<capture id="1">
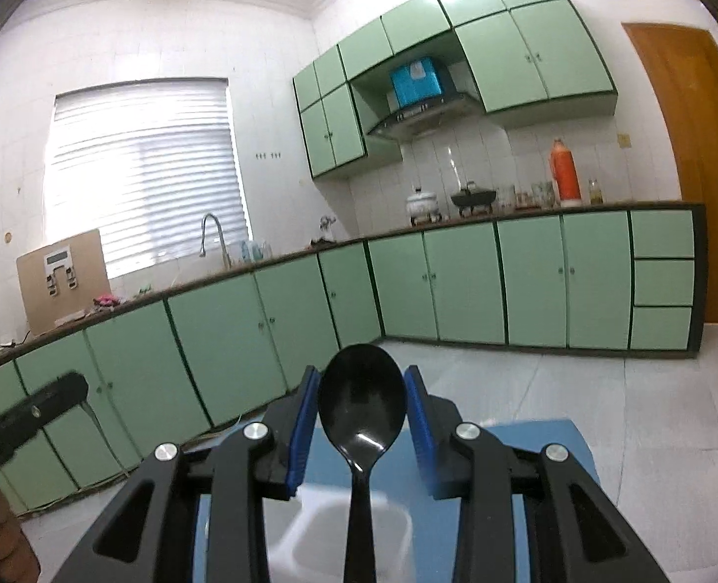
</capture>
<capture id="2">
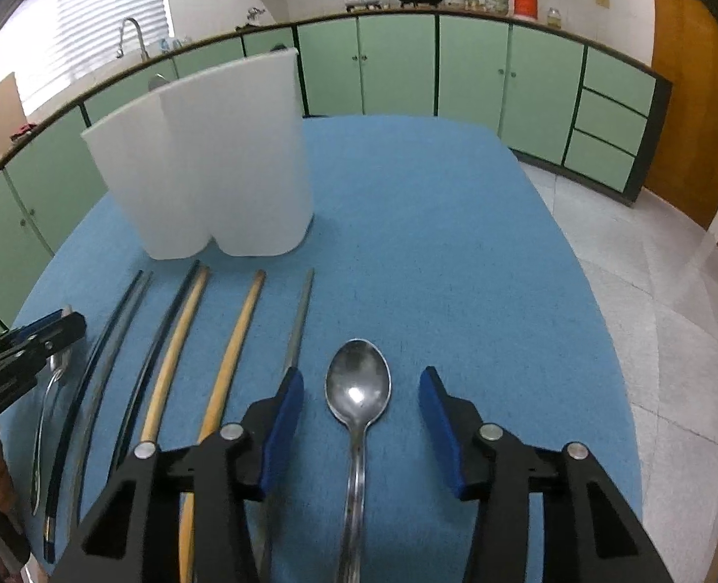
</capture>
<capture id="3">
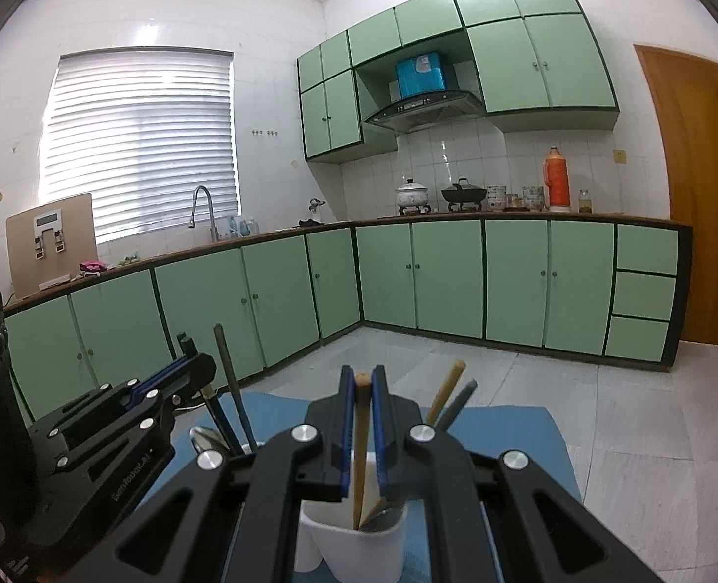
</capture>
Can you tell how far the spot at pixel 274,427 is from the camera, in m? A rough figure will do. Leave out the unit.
0.4

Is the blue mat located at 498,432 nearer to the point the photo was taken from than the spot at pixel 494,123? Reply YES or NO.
YES

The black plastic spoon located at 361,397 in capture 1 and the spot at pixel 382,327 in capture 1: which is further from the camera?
spot at pixel 382,327 in capture 1

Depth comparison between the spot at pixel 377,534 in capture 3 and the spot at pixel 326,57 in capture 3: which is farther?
spot at pixel 326,57 in capture 3

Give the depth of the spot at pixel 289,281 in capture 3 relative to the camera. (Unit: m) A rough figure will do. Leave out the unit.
1.7

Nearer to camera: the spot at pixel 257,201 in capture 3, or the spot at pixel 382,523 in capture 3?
spot at pixel 382,523 in capture 3

